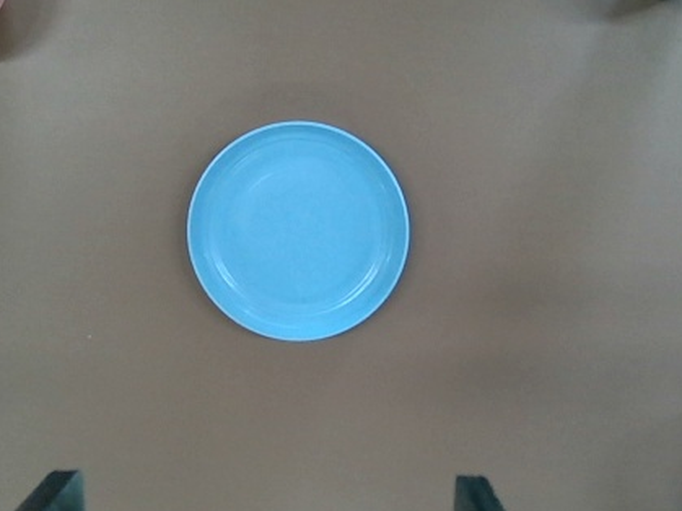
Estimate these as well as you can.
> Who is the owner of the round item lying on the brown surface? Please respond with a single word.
Unknown
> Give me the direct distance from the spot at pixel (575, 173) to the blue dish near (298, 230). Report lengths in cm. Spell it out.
twenty-six centimetres
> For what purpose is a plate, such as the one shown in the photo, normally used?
A plate is normally used for serving or holding food.
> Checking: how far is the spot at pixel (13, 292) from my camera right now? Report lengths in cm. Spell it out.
fifty-nine centimetres
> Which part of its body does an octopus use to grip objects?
The suckers on its arms
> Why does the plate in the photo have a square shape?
The plate is not square; it is round.
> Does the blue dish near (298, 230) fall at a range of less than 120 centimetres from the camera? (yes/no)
yes
